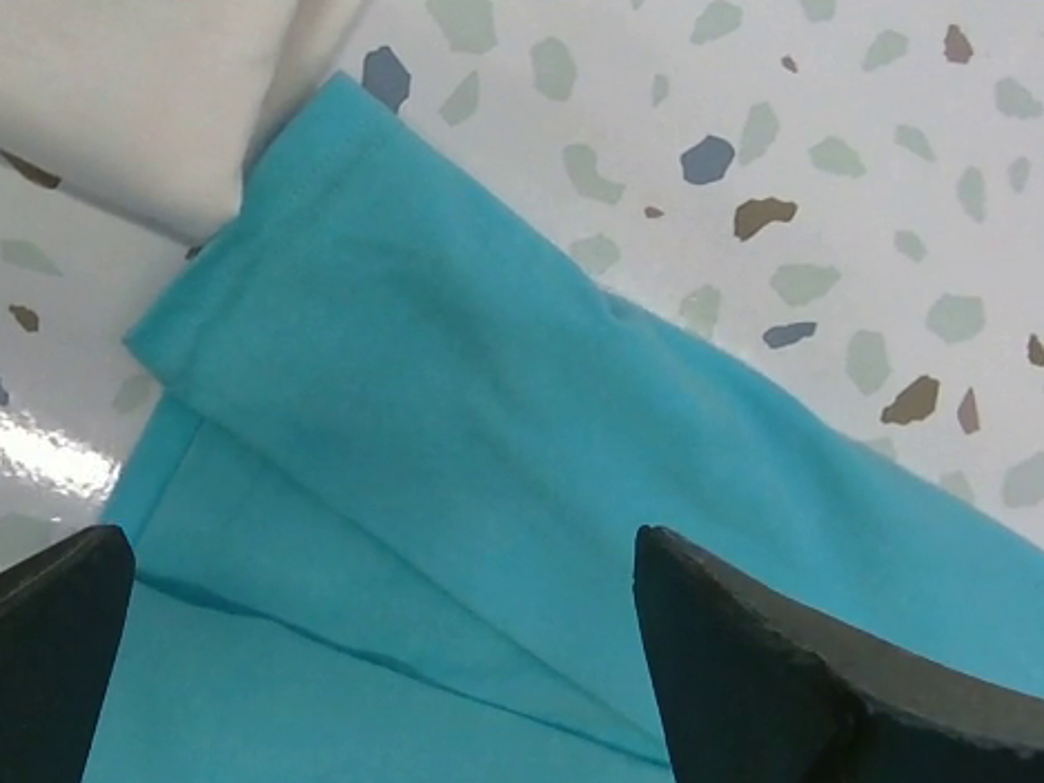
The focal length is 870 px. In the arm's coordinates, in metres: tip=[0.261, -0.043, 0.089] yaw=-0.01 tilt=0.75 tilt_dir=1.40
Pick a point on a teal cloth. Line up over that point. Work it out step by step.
Teal cloth: at (379, 717)
Where the gripper would land: (343, 465)
Gap right in the image ≈ 0.010 m
Gap up in the image ≈ -0.069 m
Image right, in the arm's axes = (cos(yaw), sin(yaw)) = (cos(-0.01), sin(-0.01)) = (1.000, -0.010)
Image up, in the arm's axes = (-sin(yaw), cos(yaw)) = (0.010, 1.000)
Move = gap right × image right + gap up × image up = 0.010 × (1.000, -0.010) + (-0.069) × (0.010, 1.000) = (0.009, -0.069) m
Goal = tip + move = (0.261, -0.043) + (0.009, -0.069) = (0.270, -0.112) m
Distance to move = √(0.009² + (-0.069)²) = 0.070 m
Lined up to begin with (within 0.02 m)? 0.070 ≥ 0.02, so no
